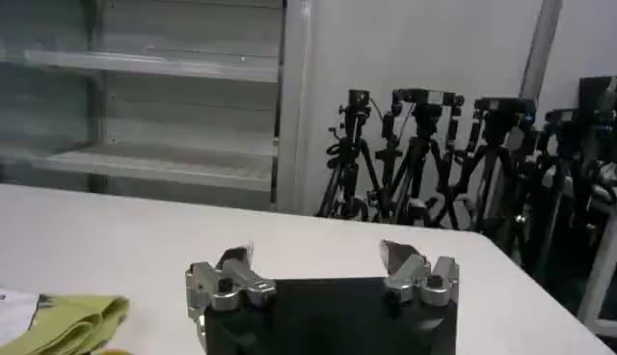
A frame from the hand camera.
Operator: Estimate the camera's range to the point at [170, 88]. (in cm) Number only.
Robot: 142
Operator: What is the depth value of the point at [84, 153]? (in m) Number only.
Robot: 1.27
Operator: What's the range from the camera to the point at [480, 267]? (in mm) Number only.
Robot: 498
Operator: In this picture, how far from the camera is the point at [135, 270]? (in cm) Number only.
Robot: 41
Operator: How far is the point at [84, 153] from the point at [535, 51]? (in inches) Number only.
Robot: 79
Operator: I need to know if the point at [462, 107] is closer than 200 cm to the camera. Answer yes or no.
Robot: yes
